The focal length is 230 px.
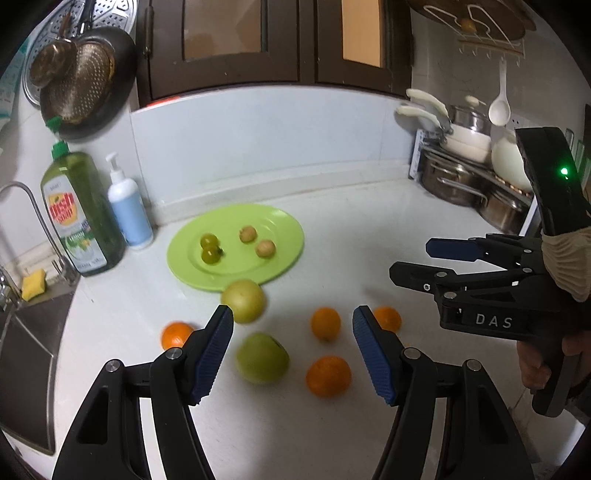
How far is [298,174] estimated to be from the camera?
50.2 cm

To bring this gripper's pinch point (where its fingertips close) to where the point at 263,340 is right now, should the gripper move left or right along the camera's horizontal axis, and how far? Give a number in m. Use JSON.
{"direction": "left", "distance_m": 0.025}

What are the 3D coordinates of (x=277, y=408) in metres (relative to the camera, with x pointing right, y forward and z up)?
(-0.014, 0.174, -0.147)

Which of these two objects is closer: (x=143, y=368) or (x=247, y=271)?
(x=143, y=368)

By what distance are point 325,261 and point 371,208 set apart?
0.691 ft

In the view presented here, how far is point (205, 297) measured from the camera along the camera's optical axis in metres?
0.283

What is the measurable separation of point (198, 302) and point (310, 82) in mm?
532

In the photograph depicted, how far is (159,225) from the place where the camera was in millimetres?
426

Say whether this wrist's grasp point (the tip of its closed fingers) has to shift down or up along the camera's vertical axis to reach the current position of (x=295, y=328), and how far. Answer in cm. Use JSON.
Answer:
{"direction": "down", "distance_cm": 5.4}

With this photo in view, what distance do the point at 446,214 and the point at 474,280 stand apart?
0.476m

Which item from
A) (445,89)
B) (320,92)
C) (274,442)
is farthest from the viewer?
(445,89)

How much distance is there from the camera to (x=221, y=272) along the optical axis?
0.312m

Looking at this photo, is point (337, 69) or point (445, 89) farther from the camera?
point (445, 89)

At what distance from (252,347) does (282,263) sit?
14.7 centimetres

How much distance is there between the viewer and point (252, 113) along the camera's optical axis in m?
0.389

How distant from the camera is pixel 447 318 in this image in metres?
0.093

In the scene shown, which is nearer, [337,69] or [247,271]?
[247,271]

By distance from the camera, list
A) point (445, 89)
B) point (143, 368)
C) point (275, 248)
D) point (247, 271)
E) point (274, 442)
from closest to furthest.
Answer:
point (143, 368) < point (274, 442) < point (247, 271) < point (275, 248) < point (445, 89)

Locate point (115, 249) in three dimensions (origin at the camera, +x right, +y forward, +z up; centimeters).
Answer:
(-32.4, 32.3, 0.3)

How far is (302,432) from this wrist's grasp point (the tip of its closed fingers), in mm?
130

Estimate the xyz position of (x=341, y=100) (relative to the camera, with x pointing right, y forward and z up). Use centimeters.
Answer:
(11.2, 43.3, 34.7)

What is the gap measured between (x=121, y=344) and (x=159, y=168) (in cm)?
33.0

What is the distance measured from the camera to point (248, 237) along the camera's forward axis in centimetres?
35.5

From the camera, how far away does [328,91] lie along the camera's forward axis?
41.0 centimetres

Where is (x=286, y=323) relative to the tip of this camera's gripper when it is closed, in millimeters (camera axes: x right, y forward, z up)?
(-7, 123, -49)

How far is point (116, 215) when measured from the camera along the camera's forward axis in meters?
0.305

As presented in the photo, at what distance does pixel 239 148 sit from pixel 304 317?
0.354 metres
